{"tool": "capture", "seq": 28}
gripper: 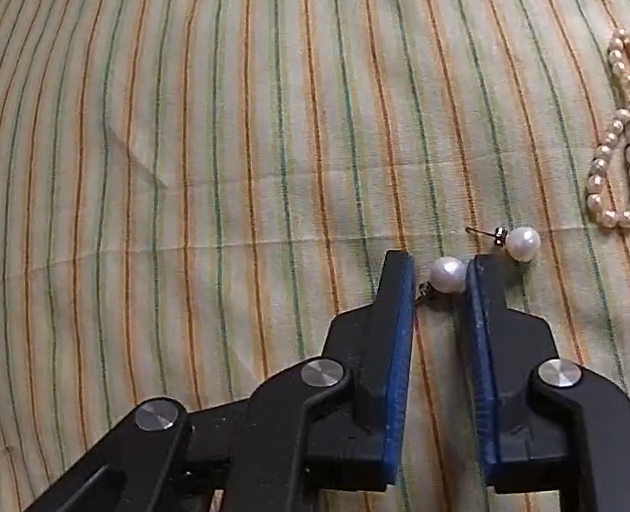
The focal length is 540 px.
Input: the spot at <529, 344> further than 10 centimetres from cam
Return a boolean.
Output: false
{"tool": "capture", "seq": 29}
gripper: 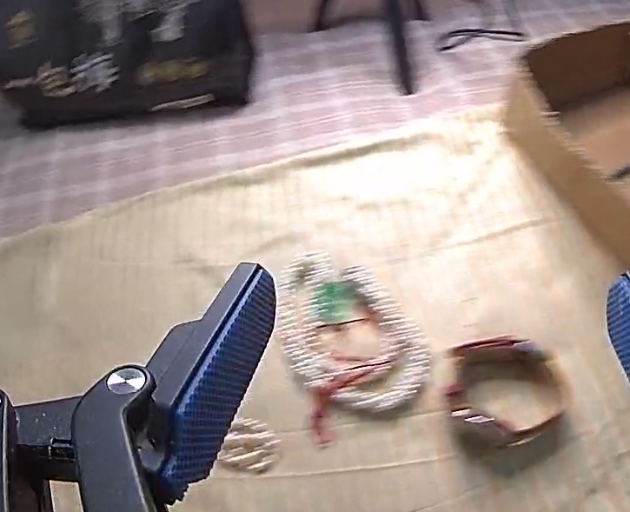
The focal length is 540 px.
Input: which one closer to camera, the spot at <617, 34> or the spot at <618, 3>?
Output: The closer one is the spot at <617, 34>.
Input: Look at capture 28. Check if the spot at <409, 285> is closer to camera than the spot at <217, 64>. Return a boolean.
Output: true
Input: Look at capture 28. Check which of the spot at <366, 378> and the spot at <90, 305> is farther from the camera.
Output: Probably the spot at <90, 305>.
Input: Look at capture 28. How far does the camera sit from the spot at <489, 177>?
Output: Approximately 12.5 centimetres.
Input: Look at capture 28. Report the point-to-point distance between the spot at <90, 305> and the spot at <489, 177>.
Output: About 11.1 centimetres, straight-line.
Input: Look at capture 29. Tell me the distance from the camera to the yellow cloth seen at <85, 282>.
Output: That's 33.2 centimetres.
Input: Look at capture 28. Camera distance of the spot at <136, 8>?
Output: Maybe 15.7 centimetres.
